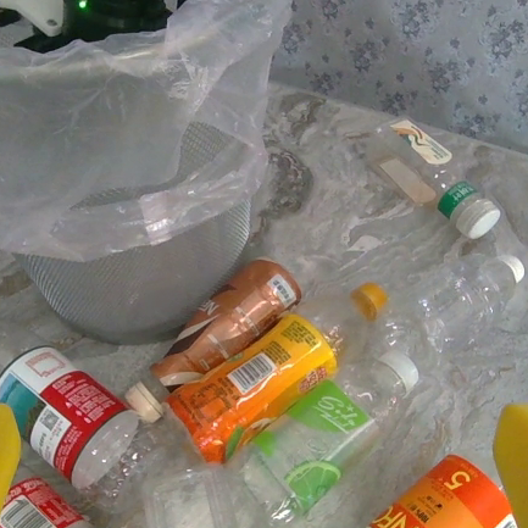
As viewed by the camera, the gripper fingers sit, relative to the orange-yellow bottle near (227, 406), on the right.
Vertical direction of the brown bottle near (246, 306) from the orange-yellow bottle near (227, 406) in the frame: up
